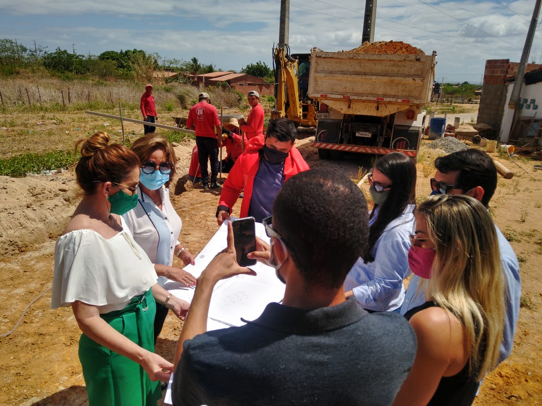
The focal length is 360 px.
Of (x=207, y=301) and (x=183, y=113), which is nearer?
(x=207, y=301)

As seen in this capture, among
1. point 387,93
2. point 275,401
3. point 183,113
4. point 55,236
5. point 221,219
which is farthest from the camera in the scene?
point 183,113

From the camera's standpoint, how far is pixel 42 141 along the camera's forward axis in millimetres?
11531

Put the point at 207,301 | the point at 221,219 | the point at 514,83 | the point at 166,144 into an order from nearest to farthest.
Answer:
the point at 207,301 → the point at 166,144 → the point at 221,219 → the point at 514,83

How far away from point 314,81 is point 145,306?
26.8ft

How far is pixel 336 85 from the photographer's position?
8969mm

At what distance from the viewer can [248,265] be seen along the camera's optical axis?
172 centimetres

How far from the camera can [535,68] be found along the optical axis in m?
18.0

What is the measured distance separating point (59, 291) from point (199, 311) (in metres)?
0.93

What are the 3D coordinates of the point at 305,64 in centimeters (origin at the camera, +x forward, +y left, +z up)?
(1414, -136, 553)

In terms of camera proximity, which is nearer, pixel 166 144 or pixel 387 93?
pixel 166 144

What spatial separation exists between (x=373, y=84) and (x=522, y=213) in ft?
14.0

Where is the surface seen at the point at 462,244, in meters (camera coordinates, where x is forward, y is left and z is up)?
(1.41, -0.76, -0.16)

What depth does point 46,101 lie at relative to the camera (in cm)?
2047

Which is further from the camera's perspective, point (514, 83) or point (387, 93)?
point (514, 83)

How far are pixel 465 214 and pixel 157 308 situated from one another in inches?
83.0

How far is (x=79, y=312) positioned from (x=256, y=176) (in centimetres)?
198

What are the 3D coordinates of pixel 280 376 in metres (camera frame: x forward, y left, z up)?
(0.85, -0.02, -0.41)

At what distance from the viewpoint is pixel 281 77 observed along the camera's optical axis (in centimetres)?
1222

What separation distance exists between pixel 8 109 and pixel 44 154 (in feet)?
39.5

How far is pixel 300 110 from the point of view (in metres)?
13.8

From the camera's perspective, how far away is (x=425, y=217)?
152 cm

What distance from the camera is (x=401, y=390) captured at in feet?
4.33
